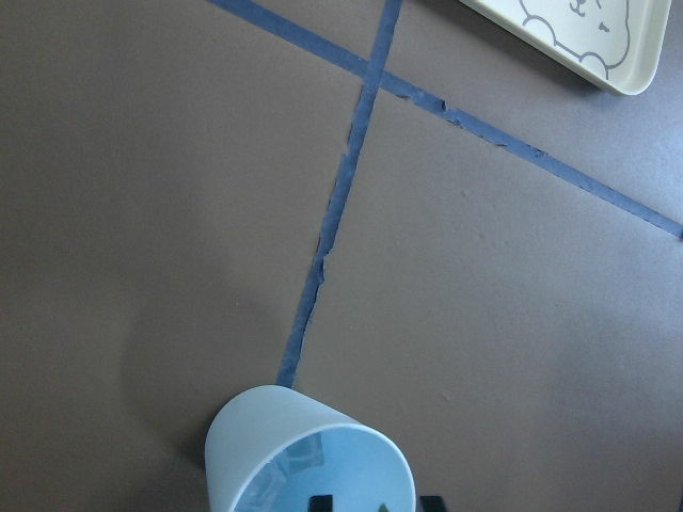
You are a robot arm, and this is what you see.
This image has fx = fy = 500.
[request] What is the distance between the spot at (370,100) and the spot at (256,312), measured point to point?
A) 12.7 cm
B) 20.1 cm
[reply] A
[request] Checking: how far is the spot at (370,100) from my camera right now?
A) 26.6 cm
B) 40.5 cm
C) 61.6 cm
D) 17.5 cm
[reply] A
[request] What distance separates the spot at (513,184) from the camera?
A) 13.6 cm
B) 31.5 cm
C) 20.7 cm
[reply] B
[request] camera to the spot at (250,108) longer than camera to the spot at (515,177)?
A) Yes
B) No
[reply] B
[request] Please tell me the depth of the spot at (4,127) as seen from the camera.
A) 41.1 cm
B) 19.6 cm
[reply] B
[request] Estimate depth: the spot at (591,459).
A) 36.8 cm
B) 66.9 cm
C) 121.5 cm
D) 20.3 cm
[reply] A
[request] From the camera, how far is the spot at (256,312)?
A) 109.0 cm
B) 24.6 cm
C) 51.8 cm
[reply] B
